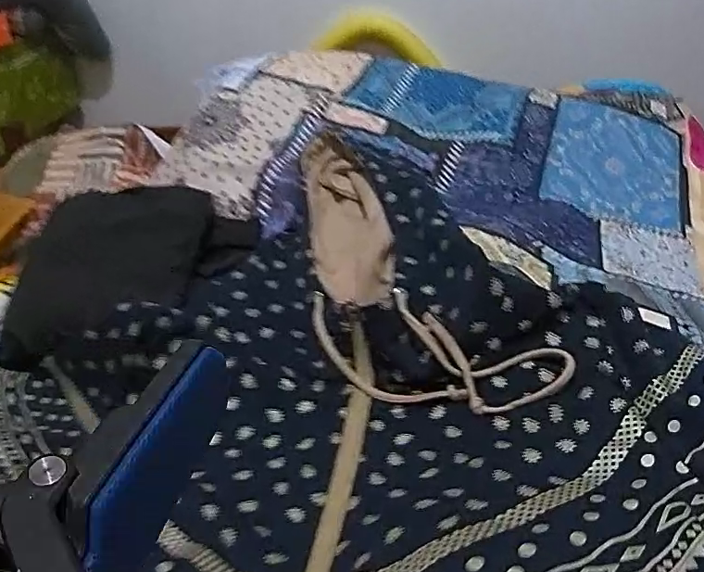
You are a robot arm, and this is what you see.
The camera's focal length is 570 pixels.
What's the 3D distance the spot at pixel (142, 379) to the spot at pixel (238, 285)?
114 mm.

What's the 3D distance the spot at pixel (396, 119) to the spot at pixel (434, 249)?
367 mm.

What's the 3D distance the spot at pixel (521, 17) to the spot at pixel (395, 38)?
344 mm.

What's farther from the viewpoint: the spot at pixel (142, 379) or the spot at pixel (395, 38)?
The spot at pixel (395, 38).

